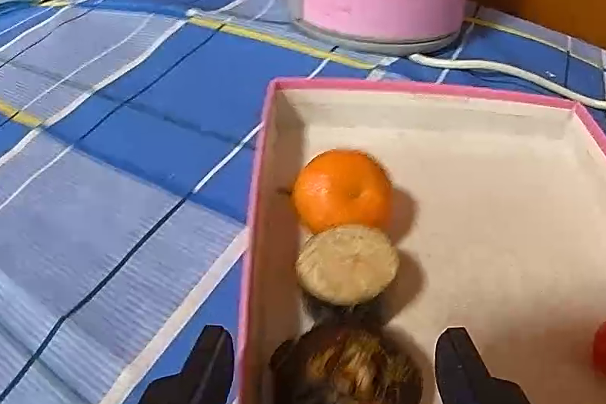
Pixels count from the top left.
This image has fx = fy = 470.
The horizontal direction the orange @ (342, 187) must move in the image to reach the blue cloth @ (13, 201) is left.
In image terms, the vertical direction the dark wrinkled fruit @ (346, 392) must move to reach the blue cloth @ (13, 201) is up.
In terms of distance from the viewer, the dark wrinkled fruit @ (346, 392) is, compared with the blue cloth @ (13, 201), closer.
In image terms, the vertical direction the dark wrinkled fruit @ (346, 392) must move to reach the orange @ (342, 187) is up.
Horizontally in the image, the blue cloth @ (13, 201) is, relative to the dark wrinkled fruit @ (346, 392), to the left.
